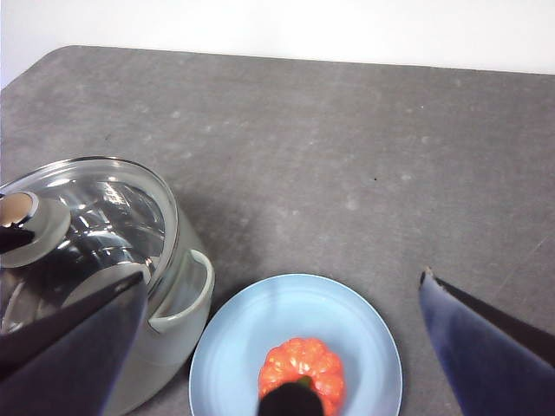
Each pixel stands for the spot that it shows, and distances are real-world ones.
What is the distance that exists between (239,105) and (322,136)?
0.566 feet

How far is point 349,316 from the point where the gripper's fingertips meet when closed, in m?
0.30

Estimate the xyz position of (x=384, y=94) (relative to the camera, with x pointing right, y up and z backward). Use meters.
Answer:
(0.167, 0.187, -0.655)

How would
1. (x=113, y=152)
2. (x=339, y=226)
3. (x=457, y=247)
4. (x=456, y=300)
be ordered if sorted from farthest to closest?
(x=113, y=152) → (x=339, y=226) → (x=457, y=247) → (x=456, y=300)

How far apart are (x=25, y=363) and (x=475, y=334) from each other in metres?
0.10

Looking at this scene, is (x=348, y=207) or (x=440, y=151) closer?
(x=348, y=207)

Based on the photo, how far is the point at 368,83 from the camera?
0.68 meters

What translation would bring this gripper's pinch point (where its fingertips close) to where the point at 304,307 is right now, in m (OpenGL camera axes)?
(0.023, -0.085, -0.296)

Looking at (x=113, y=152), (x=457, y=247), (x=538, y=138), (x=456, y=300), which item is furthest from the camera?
(x=113, y=152)

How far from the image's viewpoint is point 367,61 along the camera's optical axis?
725 millimetres

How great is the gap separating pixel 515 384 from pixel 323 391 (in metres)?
0.27

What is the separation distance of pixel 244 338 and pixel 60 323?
346 millimetres

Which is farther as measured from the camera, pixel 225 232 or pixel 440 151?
pixel 440 151

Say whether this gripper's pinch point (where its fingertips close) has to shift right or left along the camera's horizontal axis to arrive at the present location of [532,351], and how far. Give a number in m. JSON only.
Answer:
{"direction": "right", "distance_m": 0.052}

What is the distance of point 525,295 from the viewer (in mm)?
412

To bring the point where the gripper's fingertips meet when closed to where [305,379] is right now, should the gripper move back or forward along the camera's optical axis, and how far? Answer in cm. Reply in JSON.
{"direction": "forward", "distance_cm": 19.8}

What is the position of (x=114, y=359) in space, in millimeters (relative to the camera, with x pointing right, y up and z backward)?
(-46, -41, -107)

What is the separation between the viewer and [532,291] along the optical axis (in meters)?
0.41

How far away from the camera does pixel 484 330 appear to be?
9.6 cm

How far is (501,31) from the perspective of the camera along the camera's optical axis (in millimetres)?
613

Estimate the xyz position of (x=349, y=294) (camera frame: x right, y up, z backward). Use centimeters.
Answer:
(6.9, -9.3, -41.3)

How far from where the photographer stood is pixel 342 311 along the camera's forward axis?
418mm

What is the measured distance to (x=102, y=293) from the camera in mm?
107

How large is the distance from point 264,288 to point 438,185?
26.9 centimetres

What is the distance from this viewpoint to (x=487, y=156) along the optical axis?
54.0 centimetres

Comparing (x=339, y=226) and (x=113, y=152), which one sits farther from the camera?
(x=113, y=152)

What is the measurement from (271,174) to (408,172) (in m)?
0.19
